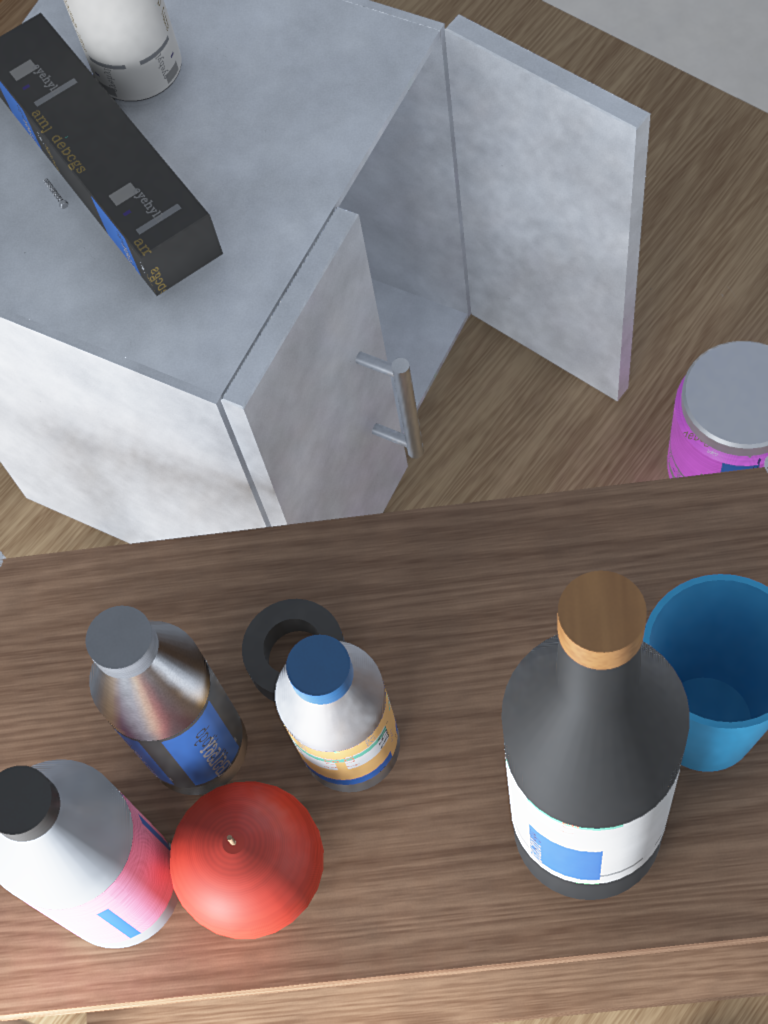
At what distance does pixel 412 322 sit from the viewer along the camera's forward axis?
47.01 inches

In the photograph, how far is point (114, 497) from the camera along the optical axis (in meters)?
1.059

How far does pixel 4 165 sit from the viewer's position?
90.4 cm

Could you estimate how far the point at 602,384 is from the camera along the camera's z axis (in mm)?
1144

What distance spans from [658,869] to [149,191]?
0.447m

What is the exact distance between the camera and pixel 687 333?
117.1 cm

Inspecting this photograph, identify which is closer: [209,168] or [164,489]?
[209,168]

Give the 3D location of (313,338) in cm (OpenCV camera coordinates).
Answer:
(-4.0, -9.8, 87.2)

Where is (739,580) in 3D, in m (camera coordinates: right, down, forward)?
(0.167, 0.032, 0.726)

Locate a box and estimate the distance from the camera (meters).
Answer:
[104, 157], 0.850 meters

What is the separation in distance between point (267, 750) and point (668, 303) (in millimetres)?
536

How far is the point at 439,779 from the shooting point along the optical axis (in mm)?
814

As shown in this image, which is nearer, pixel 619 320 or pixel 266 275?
pixel 266 275

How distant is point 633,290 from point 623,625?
0.548 meters

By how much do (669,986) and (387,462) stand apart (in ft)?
1.301

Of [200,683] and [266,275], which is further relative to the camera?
[266,275]

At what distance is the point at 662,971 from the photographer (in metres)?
0.960

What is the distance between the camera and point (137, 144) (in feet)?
2.794
